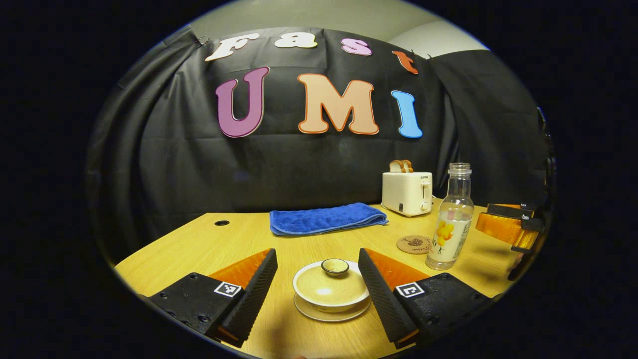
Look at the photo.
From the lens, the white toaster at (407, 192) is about 0.428 metres away.
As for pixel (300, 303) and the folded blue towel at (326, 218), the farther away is the folded blue towel at (326, 218).
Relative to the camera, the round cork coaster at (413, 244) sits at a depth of 0.256 metres.
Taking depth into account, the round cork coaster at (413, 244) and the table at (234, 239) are 0.405 metres apart.
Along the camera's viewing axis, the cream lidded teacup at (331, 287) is 0.116 metres out.
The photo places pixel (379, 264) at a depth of 0.107 metres.
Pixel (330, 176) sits 0.603 metres from the camera.
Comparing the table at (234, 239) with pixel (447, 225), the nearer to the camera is pixel (447, 225).
